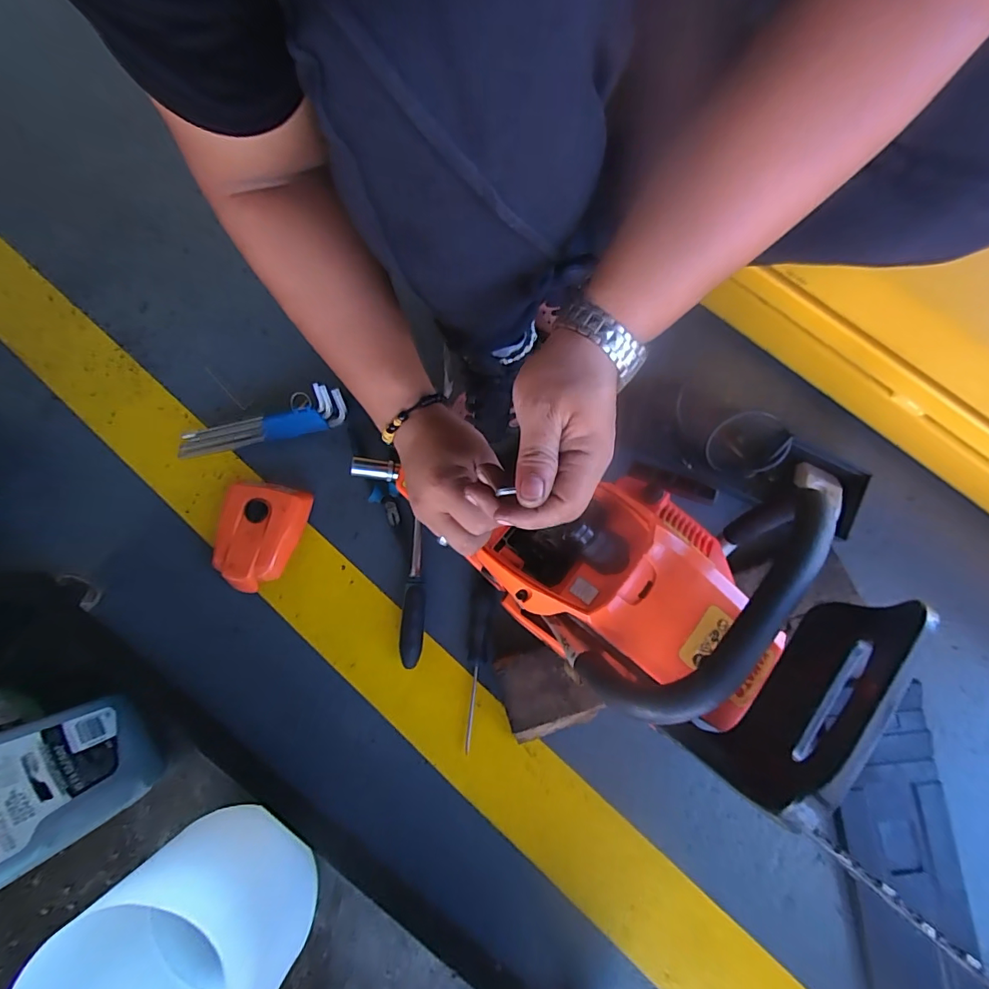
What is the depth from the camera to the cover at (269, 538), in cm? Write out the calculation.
Opposite edges: (272, 484), (246, 593)
Real size across the line of sight ≈ 13.7 cm
Size in the image = sqrt((272 - 246)^2 + (593 - 484)^2) = 112 px
Focal length ≈ 470 px
Distance = focal length * real size / size in the image = 470 * 13.7 / 112 = 57.5 cm
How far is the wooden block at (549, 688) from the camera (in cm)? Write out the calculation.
Opposite edges: (512, 732), (602, 701)
Real size across the line of sight ≈ 10.8 cm
Size in the image = sqrt((602 - 512)^2 + (732 - 701)^2) = 95 px
Distance = focal length * real size / size in the image = 470 * 10.8 / 95 = 53.4 cm
